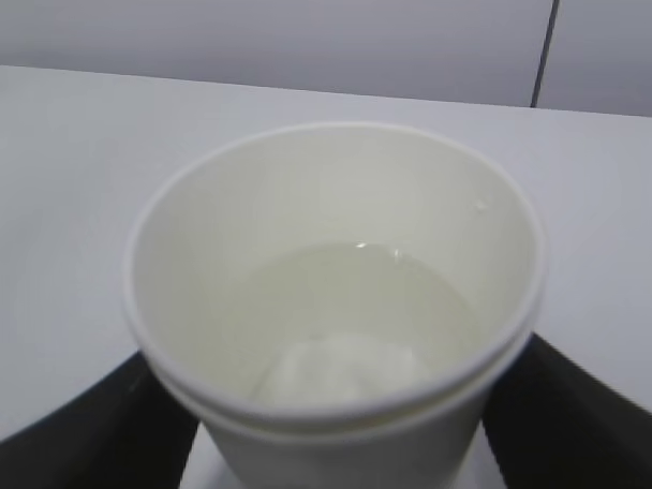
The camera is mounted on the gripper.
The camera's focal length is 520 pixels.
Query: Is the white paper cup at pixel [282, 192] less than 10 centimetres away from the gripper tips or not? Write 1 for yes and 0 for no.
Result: 1
